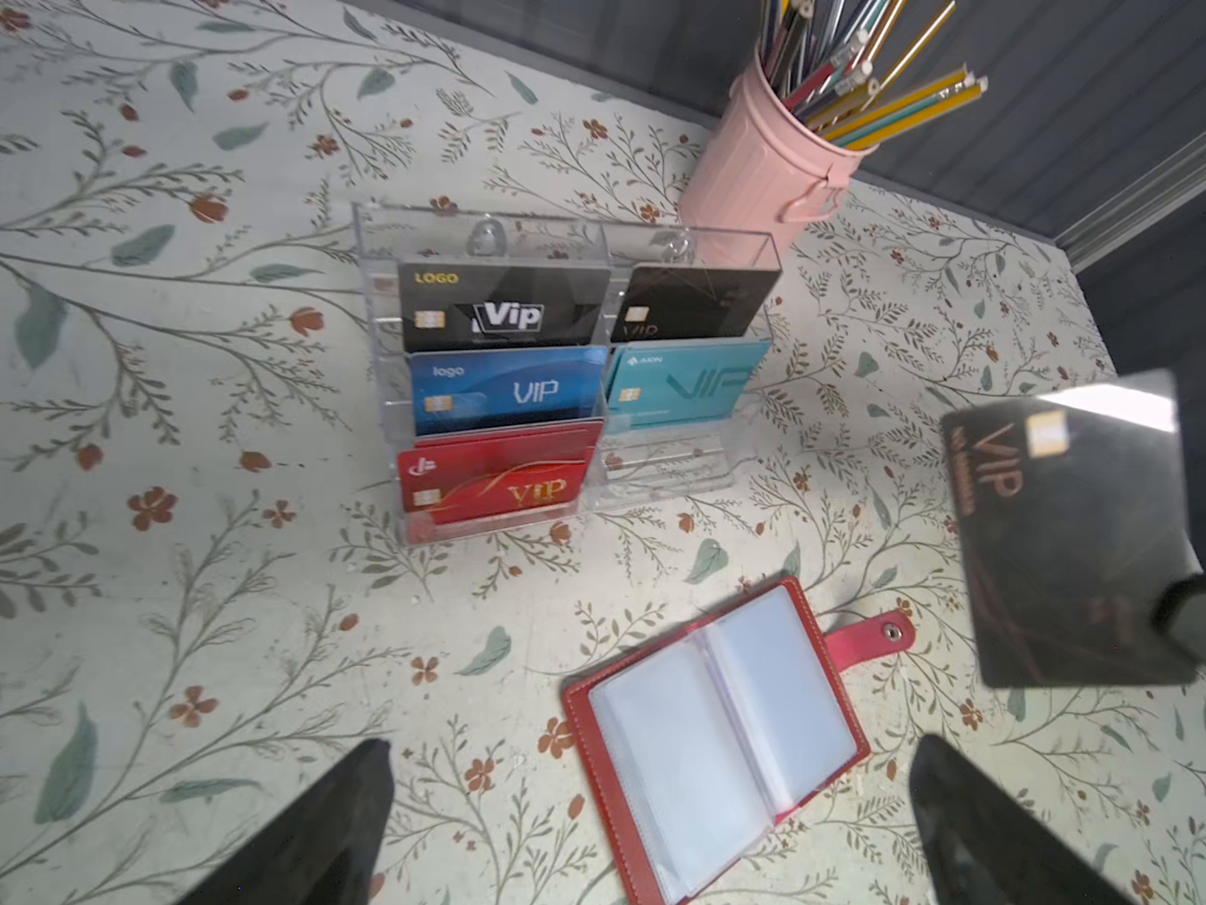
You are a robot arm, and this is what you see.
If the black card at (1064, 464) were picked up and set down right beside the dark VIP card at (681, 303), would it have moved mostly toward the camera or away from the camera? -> away from the camera
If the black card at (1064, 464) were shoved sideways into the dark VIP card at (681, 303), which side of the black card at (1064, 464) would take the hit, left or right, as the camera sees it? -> left
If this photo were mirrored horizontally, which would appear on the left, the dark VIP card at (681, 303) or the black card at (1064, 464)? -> the black card
